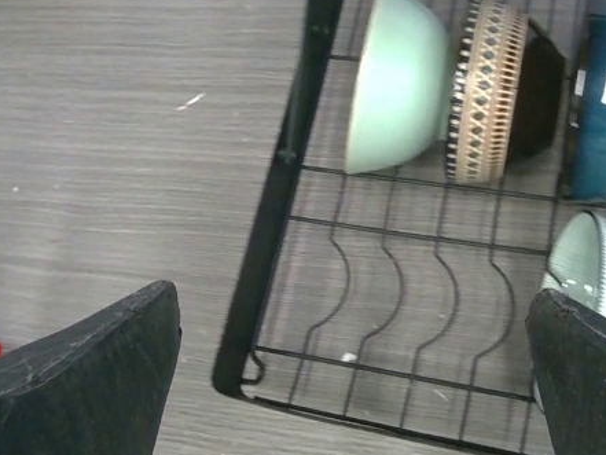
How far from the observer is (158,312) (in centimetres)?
13.9

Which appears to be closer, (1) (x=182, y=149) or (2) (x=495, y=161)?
(2) (x=495, y=161)

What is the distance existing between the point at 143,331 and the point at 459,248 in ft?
0.978

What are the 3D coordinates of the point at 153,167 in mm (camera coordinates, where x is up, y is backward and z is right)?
(47, -478, -116)

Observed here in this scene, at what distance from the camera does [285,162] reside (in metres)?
0.381

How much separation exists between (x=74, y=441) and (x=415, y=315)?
0.311 m

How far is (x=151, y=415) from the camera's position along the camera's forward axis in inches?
5.27

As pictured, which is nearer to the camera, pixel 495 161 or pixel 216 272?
pixel 495 161

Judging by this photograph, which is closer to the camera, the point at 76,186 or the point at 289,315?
the point at 289,315

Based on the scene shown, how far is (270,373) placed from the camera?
1.328 ft

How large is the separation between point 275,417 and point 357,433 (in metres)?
0.056

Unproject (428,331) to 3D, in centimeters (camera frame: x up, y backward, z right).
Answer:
(-6.9, -38.4, 8.2)

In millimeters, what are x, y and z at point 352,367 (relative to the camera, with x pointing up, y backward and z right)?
(-92, -388, 33)

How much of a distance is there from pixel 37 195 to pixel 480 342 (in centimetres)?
36.2

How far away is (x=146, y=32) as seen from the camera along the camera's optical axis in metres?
0.522

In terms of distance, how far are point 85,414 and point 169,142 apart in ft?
1.301

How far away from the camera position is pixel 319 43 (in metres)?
0.407

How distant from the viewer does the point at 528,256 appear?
38.0 cm

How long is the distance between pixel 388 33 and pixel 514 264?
0.171 metres

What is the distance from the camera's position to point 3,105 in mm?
536

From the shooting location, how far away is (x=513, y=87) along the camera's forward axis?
1.002ft

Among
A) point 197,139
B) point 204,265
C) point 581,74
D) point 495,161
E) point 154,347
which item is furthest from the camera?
point 197,139

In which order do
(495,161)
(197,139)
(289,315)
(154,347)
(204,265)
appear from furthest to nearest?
1. (197,139)
2. (204,265)
3. (289,315)
4. (495,161)
5. (154,347)
